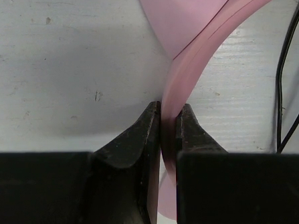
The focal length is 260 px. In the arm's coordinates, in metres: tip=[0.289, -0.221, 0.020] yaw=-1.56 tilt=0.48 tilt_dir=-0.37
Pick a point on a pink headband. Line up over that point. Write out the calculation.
Pink headband: pixel (206, 43)
Spot straight below the gripper: (171, 109)
Offset right in the image ≈ 0.011 m
Offset up in the image ≈ 0.047 m
Image right, in the arm's axes = (cos(yaw), sin(yaw)) = (cos(-1.56), sin(-1.56)) = (0.011, -1.000)
Image up, in the arm's axes = (-sin(yaw), cos(yaw)) = (1.000, 0.011)
Move = offset right · image right + offset up · image up = 0.011 · (0.011, -1.000) + 0.047 · (1.000, 0.011) = (0.047, -0.010) m
New position = tip + move = (0.289, -0.221) + (0.047, -0.010) = (0.336, -0.231) m
Distance to move = √(0.047² + (-0.010)²) = 0.048 m
Lined up before the move (within 0.02 m)? 0.048 ≥ 0.02, so no
